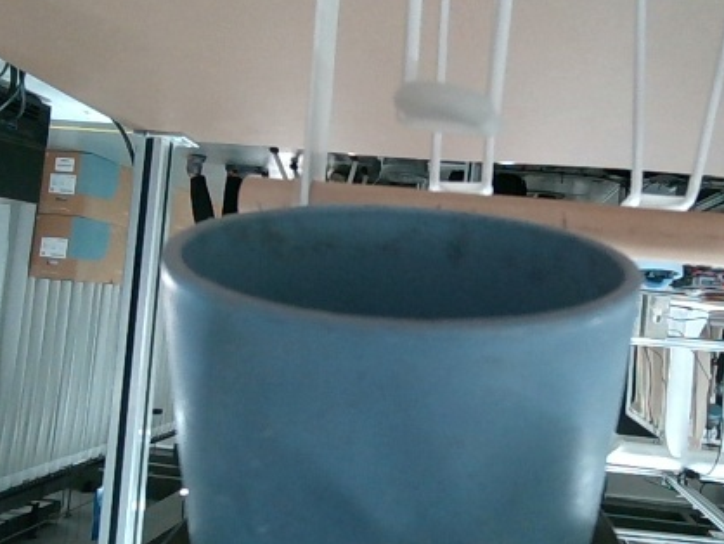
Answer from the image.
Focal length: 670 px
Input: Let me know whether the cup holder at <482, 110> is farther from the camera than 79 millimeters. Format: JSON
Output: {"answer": true}
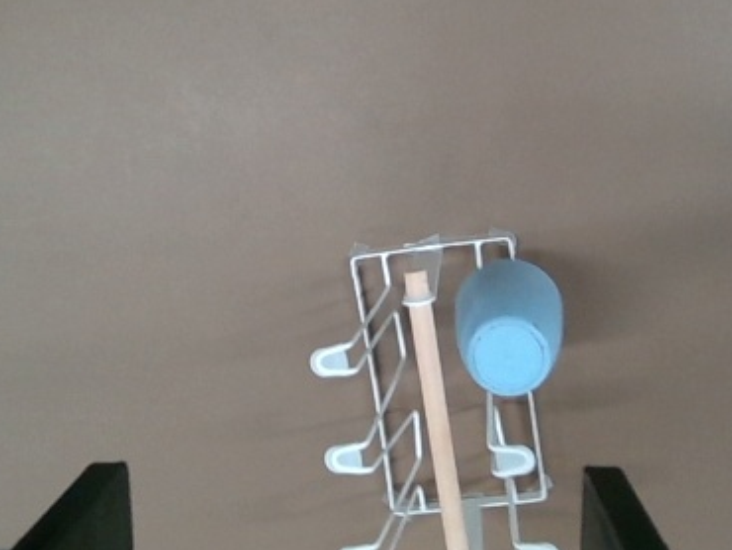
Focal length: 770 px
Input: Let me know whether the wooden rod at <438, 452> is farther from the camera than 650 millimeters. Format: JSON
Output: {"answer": false}
